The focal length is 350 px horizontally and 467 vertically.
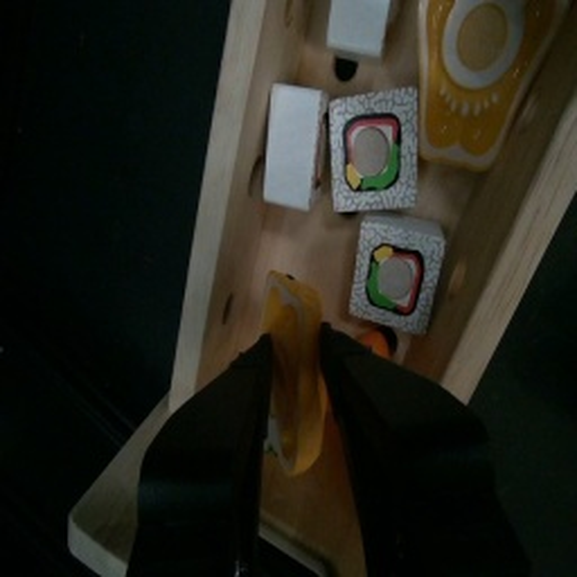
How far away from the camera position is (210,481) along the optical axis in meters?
0.07

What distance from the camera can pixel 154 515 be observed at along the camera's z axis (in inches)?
2.70

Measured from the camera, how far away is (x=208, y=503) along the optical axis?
69 millimetres

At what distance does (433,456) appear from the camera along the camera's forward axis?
0.233 feet

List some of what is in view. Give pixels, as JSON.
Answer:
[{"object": "pale wooden open-topped crate", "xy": [228, 206]}]
